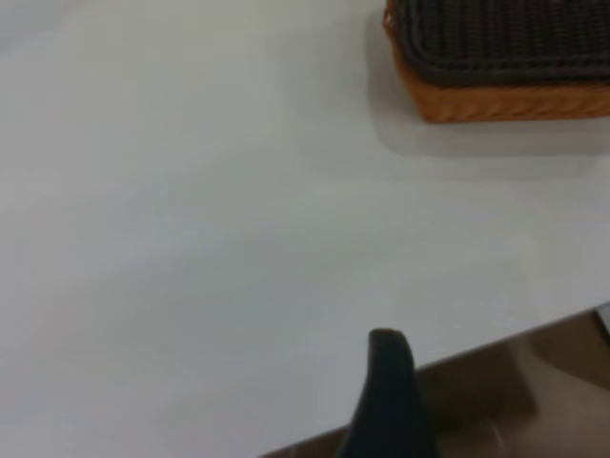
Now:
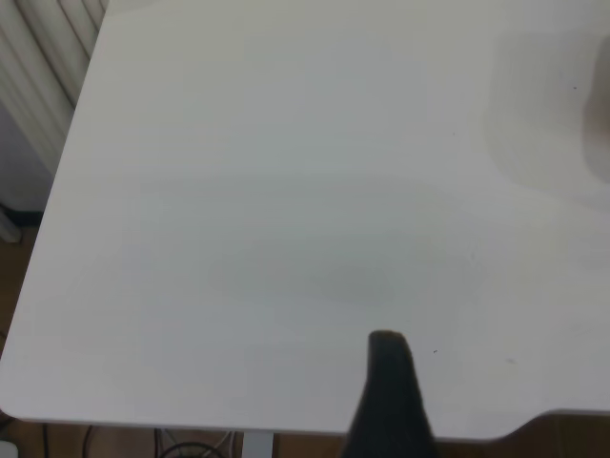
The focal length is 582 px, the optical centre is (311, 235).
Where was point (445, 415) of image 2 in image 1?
[325, 408]
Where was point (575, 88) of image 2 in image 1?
[353, 72]
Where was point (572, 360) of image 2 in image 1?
[414, 318]
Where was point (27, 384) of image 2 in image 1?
out of view
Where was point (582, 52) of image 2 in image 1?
[350, 35]
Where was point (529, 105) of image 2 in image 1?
[318, 99]
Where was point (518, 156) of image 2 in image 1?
[322, 151]
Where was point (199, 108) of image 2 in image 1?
[2, 193]
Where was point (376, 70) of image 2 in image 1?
[169, 103]
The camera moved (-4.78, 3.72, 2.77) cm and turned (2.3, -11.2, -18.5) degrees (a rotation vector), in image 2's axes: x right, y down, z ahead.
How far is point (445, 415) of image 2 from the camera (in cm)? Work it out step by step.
Same point in image 1: (325, 408)
Lens distortion: small
Corrected for the turn = (325, 408) rotated by (-2.3, 11.2, 18.5) degrees = (378, 450)
Disparity in x = 378 - 445 = -67 px
Pixels from centre = 378 - 311 = 67 px
Depth = (focal length × move right - pixels from centre × move ahead) / disparity = (582 × (-4.78) - 67 × 2.77) / (-67) = (-2781.96 - 185.59) / (-67) = -2967.55 / (-67) = 44.3 cm
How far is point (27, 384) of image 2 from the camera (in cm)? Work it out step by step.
Same point in image 1: out of view, so can't triangulate
Depth ≈ 47.1 cm
